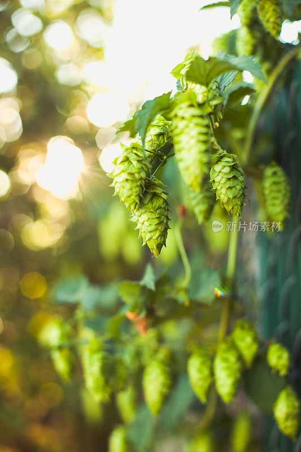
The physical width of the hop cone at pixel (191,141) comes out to 2.0 cm.
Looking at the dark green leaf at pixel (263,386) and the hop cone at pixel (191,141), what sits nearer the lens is the hop cone.
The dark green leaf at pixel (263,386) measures 4.7 cm across.
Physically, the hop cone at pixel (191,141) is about 5.5 cm in length.
